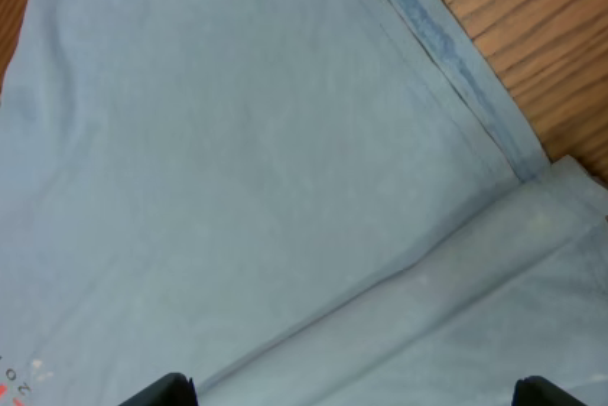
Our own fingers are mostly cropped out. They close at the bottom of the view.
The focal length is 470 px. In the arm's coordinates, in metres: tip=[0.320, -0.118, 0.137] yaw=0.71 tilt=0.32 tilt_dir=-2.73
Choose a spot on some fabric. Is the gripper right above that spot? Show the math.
Fabric: at (265, 210)
Where the gripper would land: (445, 206)
Gap right in the picture ≈ -0.098 m
Gap up in the picture ≈ -0.012 m
Picture right, in the arm's axes = (cos(yaw), sin(yaw)) = (cos(0.71), sin(0.71)) = (0.758, 0.652)
Picture up, in the arm's axes = (-sin(yaw), cos(yaw)) = (-0.652, 0.758)
Move = gap right × picture right + gap up × picture up = -0.098 × (0.758, 0.652) + (-0.012) × (-0.652, 0.758) = (-0.066, -0.073) m
Target = tip + move = (0.320, -0.118) + (-0.066, -0.073) = (0.254, -0.191) m
Distance to move = √((-0.066)² + (-0.073)²) = 0.098 m
Lined up (within 0.02 m)? 0.098 ≥ 0.02, so no
